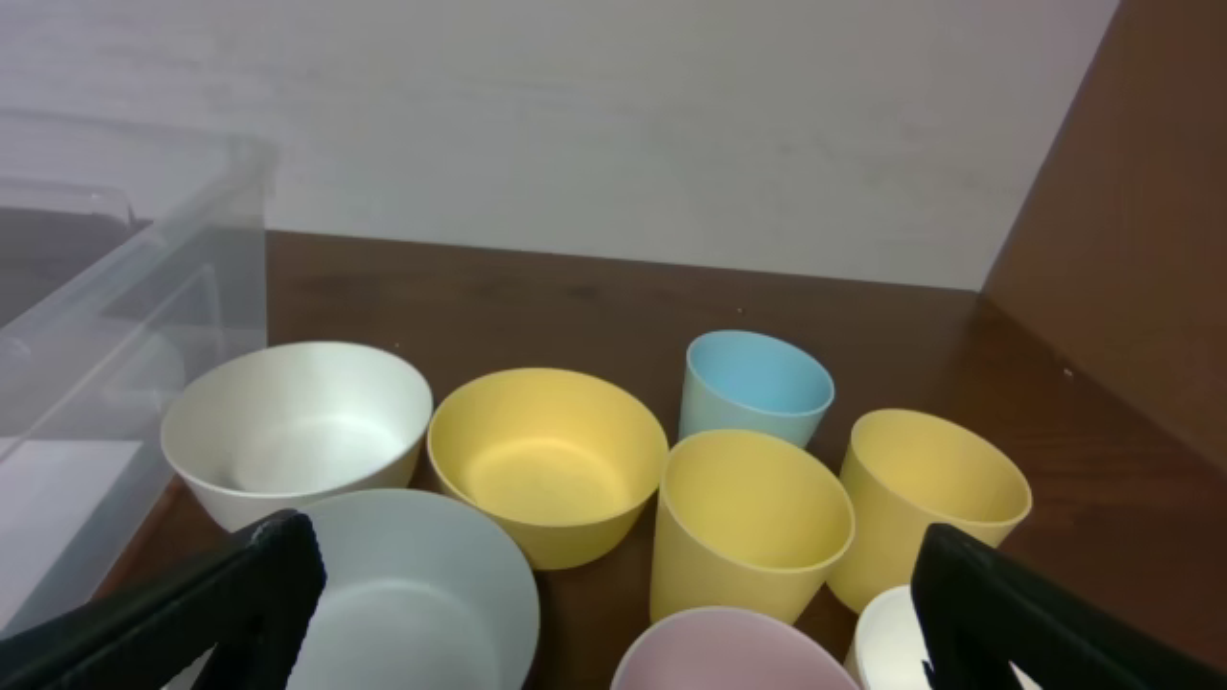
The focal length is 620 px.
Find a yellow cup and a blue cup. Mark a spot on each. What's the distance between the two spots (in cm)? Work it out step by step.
Yellow cup: pixel (756, 526), depth ≈ 28.3 cm
Blue cup: pixel (760, 386), depth ≈ 35.3 cm
Difference across the image ≈ 6.2 cm
Depth difference = 35.3 − 28.3 = 7.0 cm
Straight-line distance = √(difference across the image² + depth difference²) = √(6.2² + 7.0²) = 9.4 cm
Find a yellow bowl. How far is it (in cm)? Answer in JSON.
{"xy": [547, 443], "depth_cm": 36.7}
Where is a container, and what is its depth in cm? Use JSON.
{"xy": [129, 200], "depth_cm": 35.5}
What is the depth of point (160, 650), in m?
0.066
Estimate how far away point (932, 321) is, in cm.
60.3
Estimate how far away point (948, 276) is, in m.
0.665
